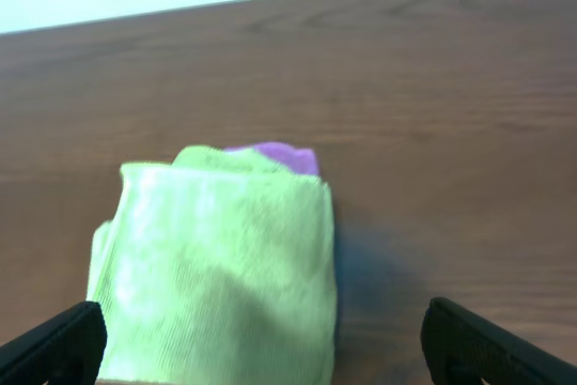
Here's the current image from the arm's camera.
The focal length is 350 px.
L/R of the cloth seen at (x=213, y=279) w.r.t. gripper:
Left.
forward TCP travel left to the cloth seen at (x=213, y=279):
97mm.
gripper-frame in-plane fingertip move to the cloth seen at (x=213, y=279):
Left by 26mm, then down by 68mm.
